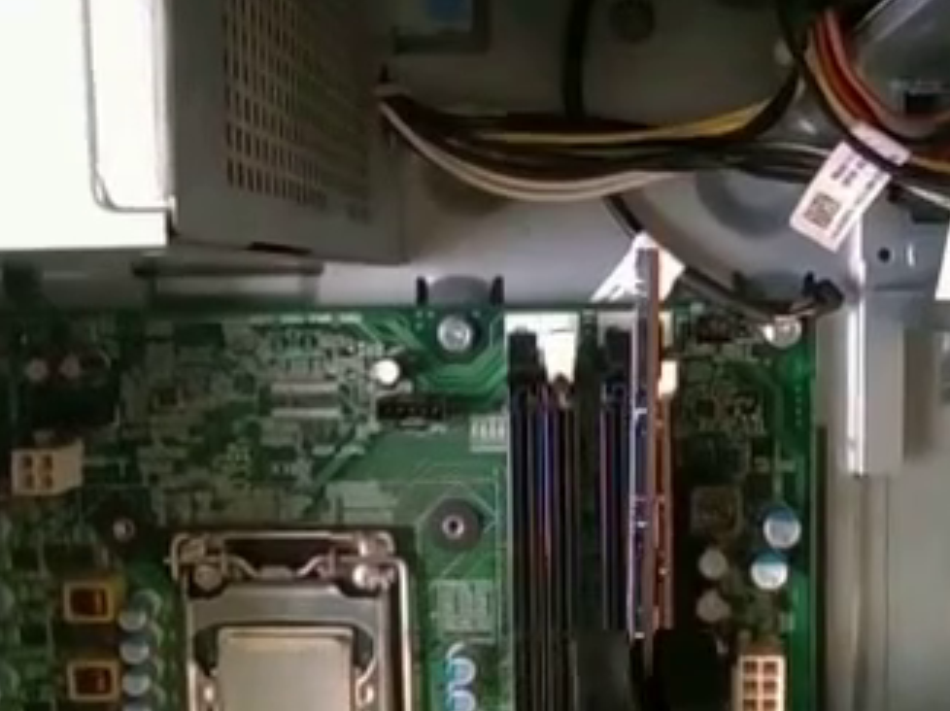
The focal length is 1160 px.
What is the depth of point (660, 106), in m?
0.261
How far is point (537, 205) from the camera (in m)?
0.263
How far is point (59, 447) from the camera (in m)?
0.257
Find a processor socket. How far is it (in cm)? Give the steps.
Location: (298, 613)
Edges: (188, 673), (405, 654)
Span in pixels = sqrt((405 - 188)^2 + (673 - 654)^2) = 218 px
True span ≈ 4.9 cm
Depth = focal length * true span / span in pixels = 1160 * 4.9 / 218 = 26.1 cm
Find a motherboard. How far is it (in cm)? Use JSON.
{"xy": [77, 581], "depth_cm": 25.7}
